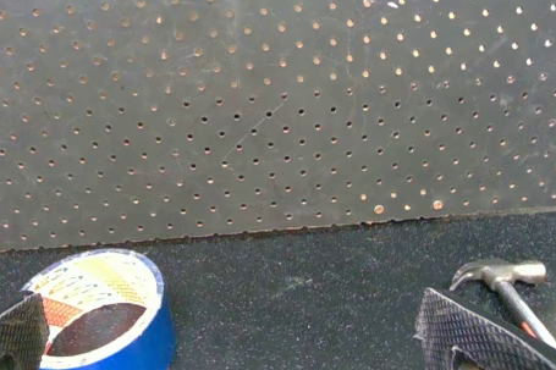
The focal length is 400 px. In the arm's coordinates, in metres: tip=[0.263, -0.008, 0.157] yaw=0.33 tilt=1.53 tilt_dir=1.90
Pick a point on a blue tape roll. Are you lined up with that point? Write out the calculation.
Blue tape roll: pixel (127, 364)
Spot straight below the gripper: below the image
Offset right in the image ~ -0.065 m
Offset up in the image ~ 0.059 m
Image right, in the arm's axes = (cos(yaw), sin(yaw)) = (cos(0.33), sin(0.33)) = (0.946, 0.324)
Image up, in the arm's axes = (-sin(yaw), cos(yaw)) = (-0.324, 0.946)
Move = offset right * image right + offset up * image up = -0.065 * (0.946, 0.324) + 0.059 * (-0.324, 0.946) = (-0.081, 0.035) m
Goal = tip + move = (0.263, -0.008) + (-0.081, 0.035) = (0.182, 0.027) m
Length of the move = sqrt((-0.081)**2 + 0.035**2) = 0.088 m
Lined up (within 0.02 m)? 0.088 >= 0.02, so no
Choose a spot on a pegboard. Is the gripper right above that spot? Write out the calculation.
Pegboard: pixel (257, 90)
Spot straight below the gripper: below the image
Offset right in the image ~ 0.012 m
Offset up in the image ~ 0.230 m
Image right, in the arm's axes = (cos(yaw), sin(yaw)) = (cos(0.33), sin(0.33)) = (0.946, 0.324)
Image up, in the arm's axes = (-sin(yaw), cos(yaw)) = (-0.324, 0.946)
Move = offset right * image right + offset up * image up = 0.012 * (0.946, 0.324) + 0.230 * (-0.324, 0.946) = (-0.063, 0.221) m
Goal = tip + move = (0.263, -0.008) + (-0.063, 0.221) = (0.200, 0.213) m
Length of the move = sqrt((-0.063)**2 + 0.221**2) = 0.230 m
Lined up (within 0.02 m)? 0.230 >= 0.02, so no
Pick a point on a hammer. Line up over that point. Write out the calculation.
Hammer: pixel (491, 271)
Spot straight below the gripper: below the image
Offset right in the image ~ 0.169 m
Offset up in the image ~ 0.138 m
Image right, in the arm's axes = (cos(yaw), sin(yaw)) = (cos(0.33), sin(0.33)) = (0.946, 0.324)
Image up, in the arm's axes = (-sin(yaw), cos(yaw)) = (-0.324, 0.946)
Move = offset right * image right + offset up * image up = 0.169 * (0.946, 0.324) + 0.138 * (-0.324, 0.946) = (0.115, 0.185) m
Goal = tip + move = (0.263, -0.008) + (0.115, 0.185) = (0.378, 0.177) m
Length of the move = sqrt(0.115**2 + 0.185**2) = 0.218 m
Lined up before the move (within 0.02 m)? 0.218 >= 0.02, so no
